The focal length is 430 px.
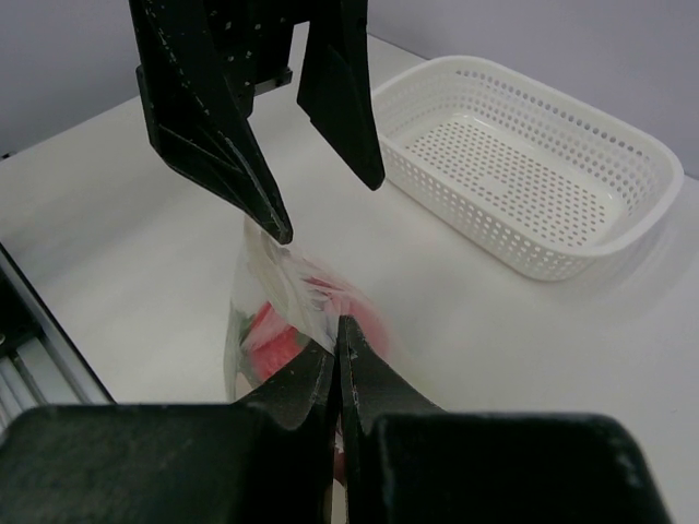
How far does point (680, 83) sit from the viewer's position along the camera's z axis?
0.536 metres

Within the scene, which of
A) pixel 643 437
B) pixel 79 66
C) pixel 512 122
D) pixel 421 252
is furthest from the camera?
pixel 79 66

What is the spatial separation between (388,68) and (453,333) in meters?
0.519

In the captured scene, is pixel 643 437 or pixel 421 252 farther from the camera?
pixel 421 252

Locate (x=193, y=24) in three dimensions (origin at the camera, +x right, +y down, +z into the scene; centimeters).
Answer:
(-5.7, -8.9, 15.6)

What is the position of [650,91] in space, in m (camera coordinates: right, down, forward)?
(0.401, -0.233, 0.563)

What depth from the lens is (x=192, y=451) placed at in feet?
0.104

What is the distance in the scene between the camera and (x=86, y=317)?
467 mm

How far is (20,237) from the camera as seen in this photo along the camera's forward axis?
0.538 metres

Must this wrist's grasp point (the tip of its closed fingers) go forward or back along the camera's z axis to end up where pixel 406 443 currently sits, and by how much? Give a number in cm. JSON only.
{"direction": "back", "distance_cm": 11.6}

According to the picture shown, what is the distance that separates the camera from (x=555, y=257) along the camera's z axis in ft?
1.374

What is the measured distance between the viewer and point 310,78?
23.4cm

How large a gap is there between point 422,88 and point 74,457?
0.648m

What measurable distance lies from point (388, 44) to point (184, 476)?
2.899 feet

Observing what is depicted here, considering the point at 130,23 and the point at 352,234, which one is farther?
the point at 130,23

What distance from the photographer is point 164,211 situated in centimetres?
55.8

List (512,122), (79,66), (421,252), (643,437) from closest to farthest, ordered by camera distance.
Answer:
(643,437), (421,252), (512,122), (79,66)

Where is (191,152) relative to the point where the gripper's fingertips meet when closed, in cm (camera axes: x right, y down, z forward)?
(-7.4, -7.6, 6.1)

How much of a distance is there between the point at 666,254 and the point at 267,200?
514 millimetres

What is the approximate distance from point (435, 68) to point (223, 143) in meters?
0.500

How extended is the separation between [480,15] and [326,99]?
1.858 ft

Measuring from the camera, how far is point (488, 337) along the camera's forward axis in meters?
0.443

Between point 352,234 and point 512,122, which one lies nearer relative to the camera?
point 352,234

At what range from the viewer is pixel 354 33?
0.674ft

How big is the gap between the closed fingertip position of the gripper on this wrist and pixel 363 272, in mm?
346

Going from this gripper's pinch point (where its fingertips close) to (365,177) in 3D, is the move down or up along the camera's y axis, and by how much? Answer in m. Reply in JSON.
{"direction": "up", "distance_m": 0.070}

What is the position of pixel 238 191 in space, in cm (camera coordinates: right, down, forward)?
(-5.4, -3.6, 20.7)
